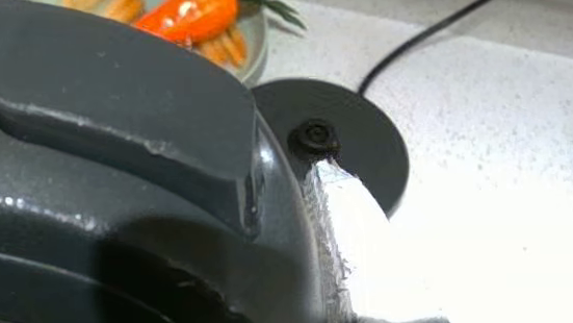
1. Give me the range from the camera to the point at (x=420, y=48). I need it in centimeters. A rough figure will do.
61 centimeters
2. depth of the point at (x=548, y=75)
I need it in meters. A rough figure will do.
0.62 meters
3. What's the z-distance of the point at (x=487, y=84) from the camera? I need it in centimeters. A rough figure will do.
60 centimeters
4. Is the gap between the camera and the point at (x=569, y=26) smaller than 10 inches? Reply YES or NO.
NO
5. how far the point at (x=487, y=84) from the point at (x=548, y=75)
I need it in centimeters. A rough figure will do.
6 centimeters
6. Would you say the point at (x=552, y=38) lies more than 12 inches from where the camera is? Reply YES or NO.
YES
